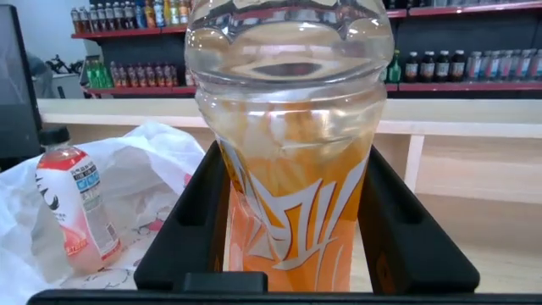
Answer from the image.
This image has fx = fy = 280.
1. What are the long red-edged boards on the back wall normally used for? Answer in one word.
Storage
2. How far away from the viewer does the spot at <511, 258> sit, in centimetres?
37.7 centimeters.
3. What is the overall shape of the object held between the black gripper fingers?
Roughly cylindrical, with a narrowed waist
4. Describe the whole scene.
A black gripper holds a clear plastic bottle with an orange and white design close to the camera. To the left, a bottle with a pinkish drink and a black cap lies against a white plastic bag, next to part of a dark screen. Behind a light wooden counter, rows of bottles and cans stand on wall shelves.
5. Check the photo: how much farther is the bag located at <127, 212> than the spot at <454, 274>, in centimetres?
40.4 centimeters.
